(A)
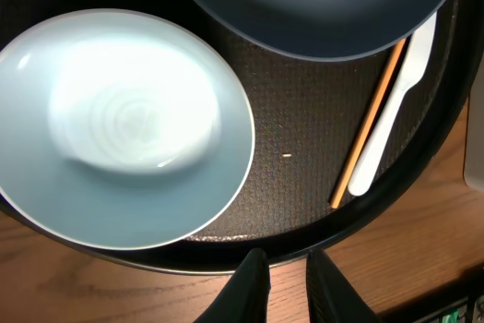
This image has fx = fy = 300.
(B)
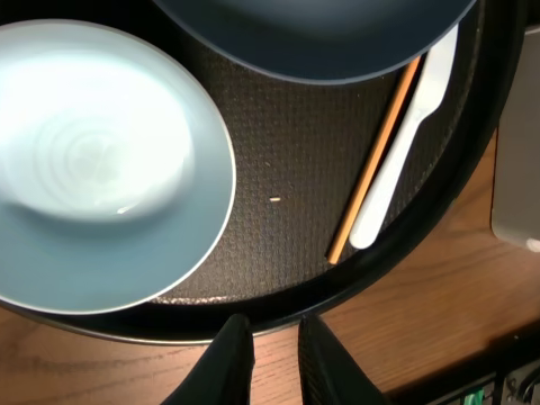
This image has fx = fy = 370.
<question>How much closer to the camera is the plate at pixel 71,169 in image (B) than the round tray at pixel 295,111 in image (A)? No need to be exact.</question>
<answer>4 centimetres</answer>
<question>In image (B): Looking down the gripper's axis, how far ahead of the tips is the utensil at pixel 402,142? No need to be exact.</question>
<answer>16 centimetres</answer>
